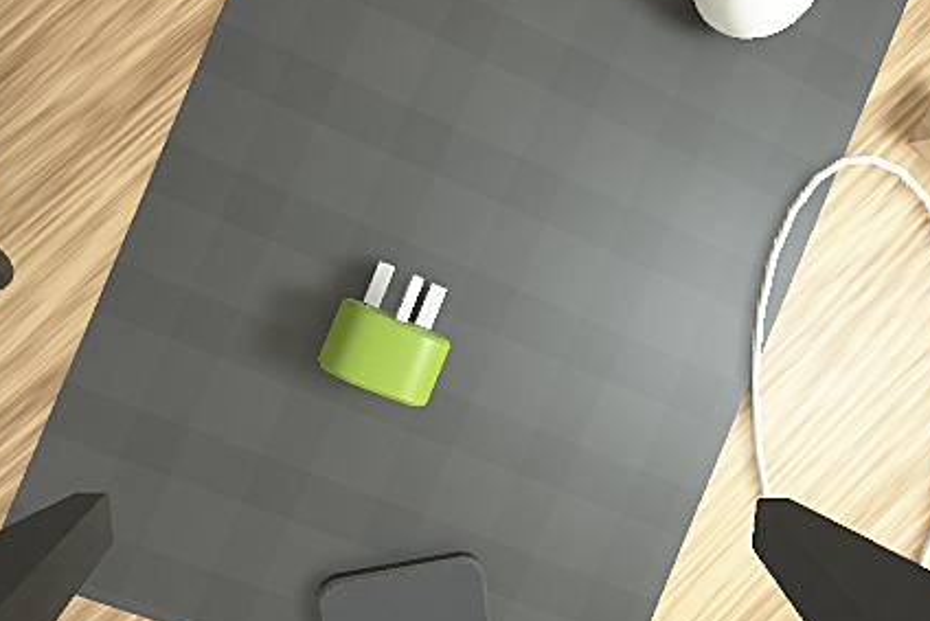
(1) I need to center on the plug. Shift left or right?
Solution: Left.
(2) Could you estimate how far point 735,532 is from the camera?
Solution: About 31.7 centimeters.
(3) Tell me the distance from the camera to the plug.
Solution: About 25.8 centimeters.
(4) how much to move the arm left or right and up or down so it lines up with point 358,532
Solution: 3.1 centimeters to the left, 9.6 centimeters down.
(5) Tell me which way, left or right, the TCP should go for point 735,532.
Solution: Right.
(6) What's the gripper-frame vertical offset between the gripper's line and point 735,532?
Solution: 10.8 centimeters down.
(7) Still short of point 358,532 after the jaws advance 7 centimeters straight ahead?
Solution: Yes.
